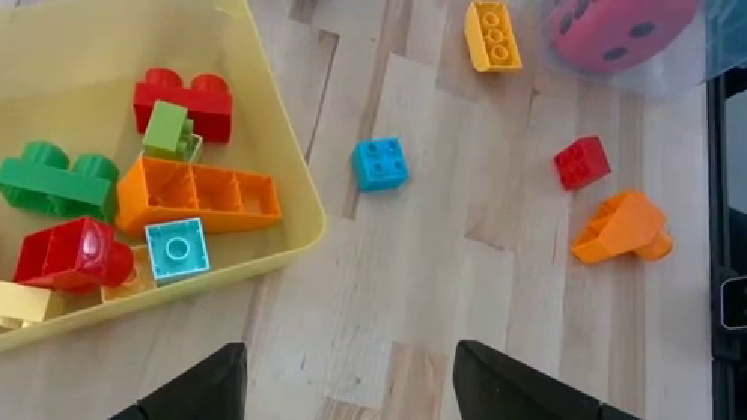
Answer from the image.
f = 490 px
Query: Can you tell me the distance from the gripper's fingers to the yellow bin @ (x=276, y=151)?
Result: About 25.3 cm.
